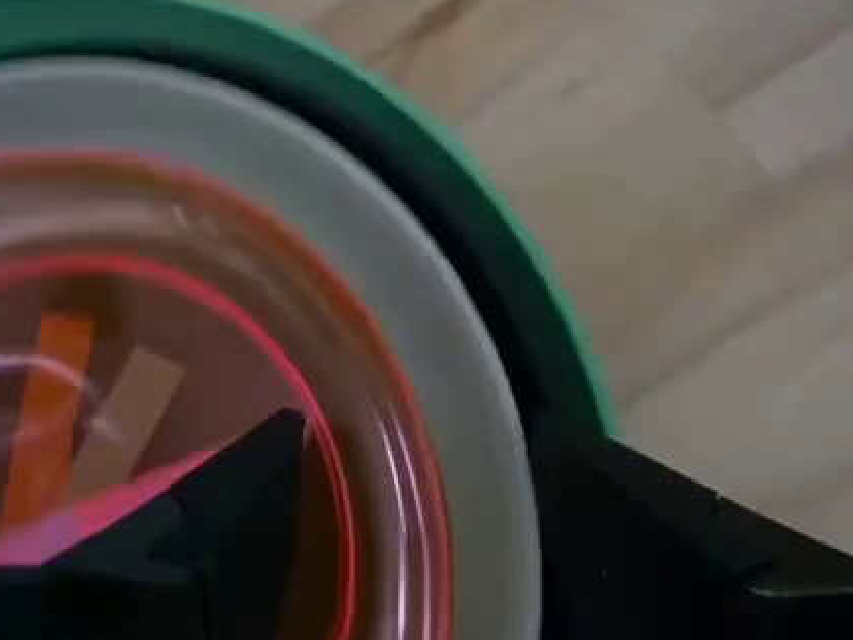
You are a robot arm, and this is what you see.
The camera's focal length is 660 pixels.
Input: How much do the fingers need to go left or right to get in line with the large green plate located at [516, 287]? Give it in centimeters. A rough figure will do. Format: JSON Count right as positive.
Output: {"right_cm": 2}
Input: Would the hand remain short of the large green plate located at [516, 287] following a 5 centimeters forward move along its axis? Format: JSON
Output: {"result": false}
